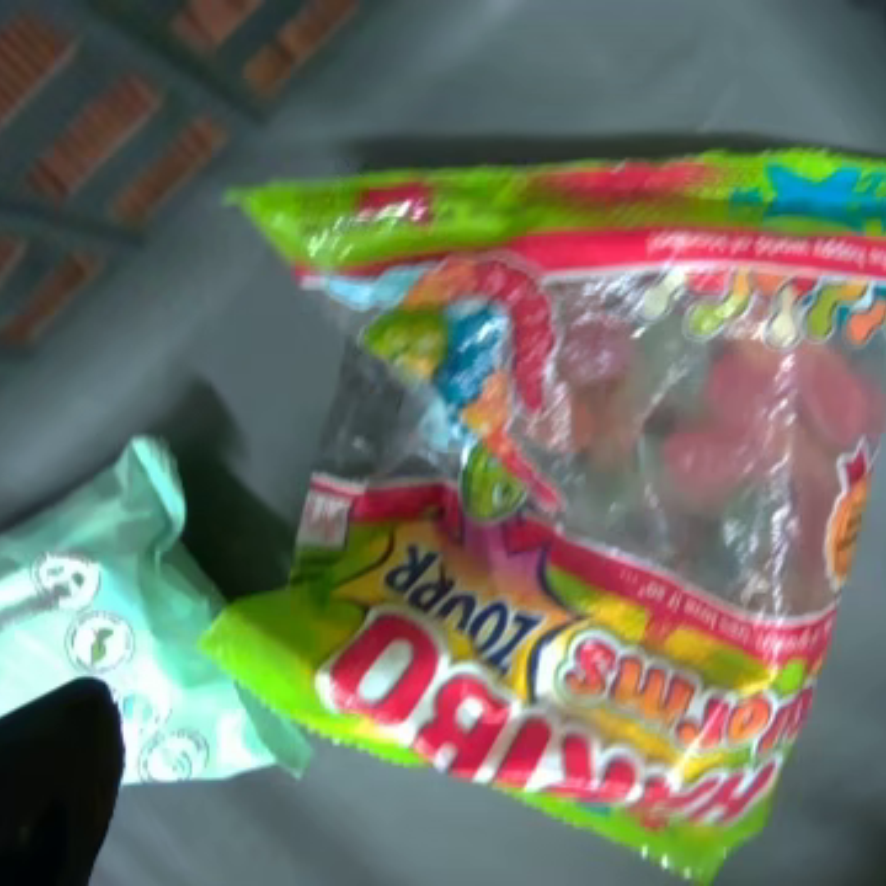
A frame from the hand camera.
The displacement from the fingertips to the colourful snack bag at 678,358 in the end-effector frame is 2.8 centimetres right, 2.1 centimetres up and 7.1 centimetres forward.
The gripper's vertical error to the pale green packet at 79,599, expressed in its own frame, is 3.1 centimetres down.
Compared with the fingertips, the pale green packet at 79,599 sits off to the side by 9.4 centimetres left.
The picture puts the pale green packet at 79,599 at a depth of 16.8 centimetres.
